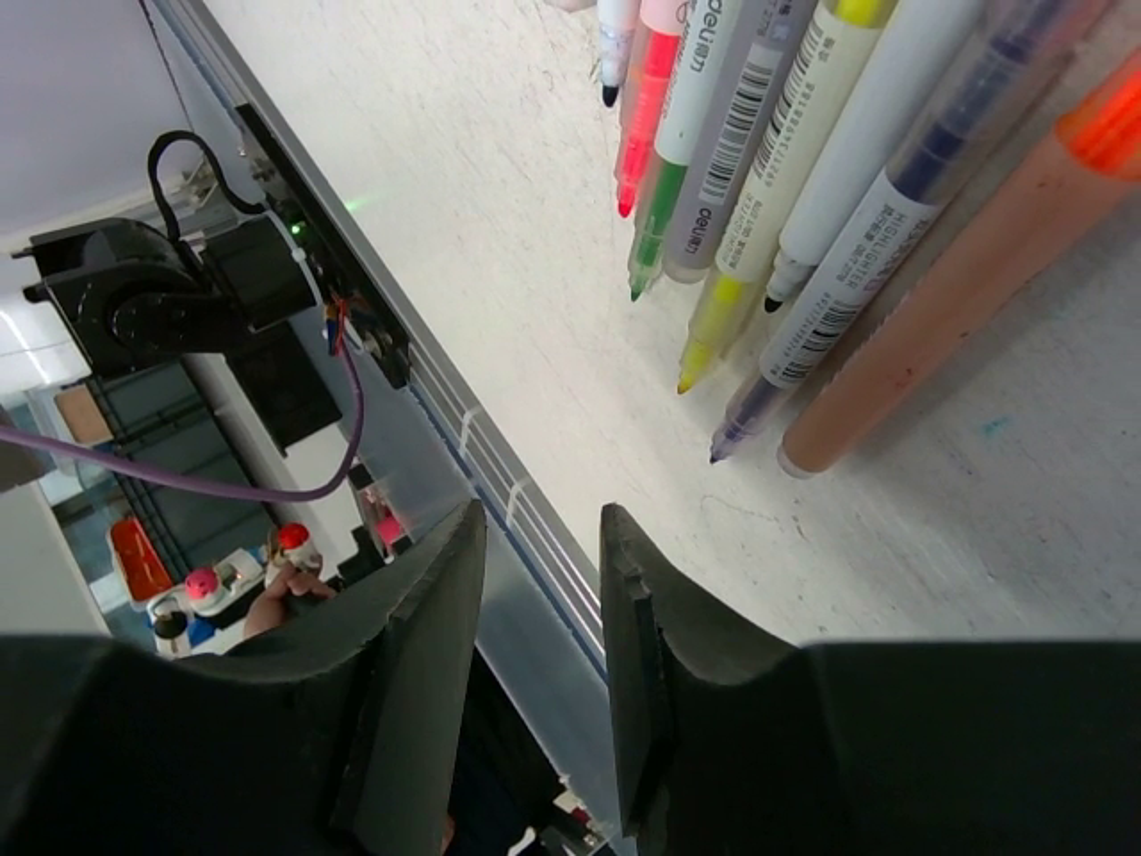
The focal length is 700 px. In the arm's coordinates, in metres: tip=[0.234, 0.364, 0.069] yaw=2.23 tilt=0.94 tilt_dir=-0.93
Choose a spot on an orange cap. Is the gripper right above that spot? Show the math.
Orange cap: pixel (1099, 132)
Spot straight below the gripper: (723, 410)
Offset right in the image ≈ 0.046 m
Offset up in the image ≈ 0.091 m
Image right, in the arm's axes = (cos(yaw), sin(yaw)) = (cos(2.23), sin(2.23)) = (-0.612, 0.790)
Image up, in the arm's axes = (-sin(yaw), cos(yaw)) = (-0.790, -0.612)
Move = offset right * image right + offset up * image up = 0.046 * (-0.612, 0.790) + 0.091 * (-0.790, -0.612) = (-0.100, -0.019) m
Goal = tip + move = (0.234, 0.364) + (-0.100, -0.019) = (0.134, 0.345) m
Distance to move = sqrt((-0.100)^2 + (-0.019)^2) = 0.102 m
Lined up (within 0.02 m)? 0.102 >= 0.02, so no
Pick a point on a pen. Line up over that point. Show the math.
Pen: pixel (1067, 186)
Spot straight below the gripper: (723, 410)
Offset right in the image ≈ 0.046 m
Offset up in the image ≈ 0.085 m
Image right, in the arm's axes = (cos(yaw), sin(yaw)) = (cos(2.23), sin(2.23)) = (-0.612, 0.790)
Image up, in the arm's axes = (-sin(yaw), cos(yaw)) = (-0.790, -0.612)
Move = offset right * image right + offset up * image up = 0.046 * (-0.612, 0.790) + 0.085 * (-0.790, -0.612) = (-0.095, -0.016) m
Goal = tip + move = (0.234, 0.364) + (-0.095, -0.016) = (0.139, 0.348) m
Distance to move = sqrt((-0.095)^2 + (-0.016)^2) = 0.096 m
Already lined up (within 0.02 m)? 0.096 >= 0.02, so no
